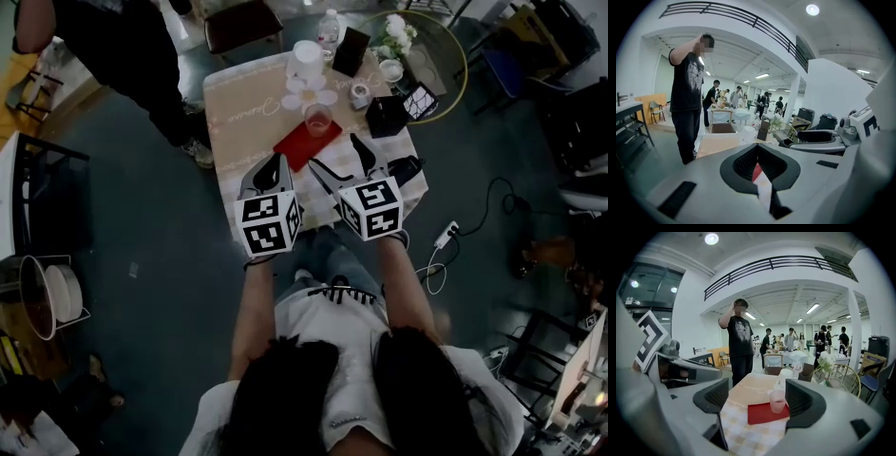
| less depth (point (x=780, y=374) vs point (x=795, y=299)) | point (x=780, y=374) |
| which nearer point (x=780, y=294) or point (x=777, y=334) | point (x=780, y=294) |
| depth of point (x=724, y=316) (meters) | 0.65 |
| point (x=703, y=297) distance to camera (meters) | 2.07 |
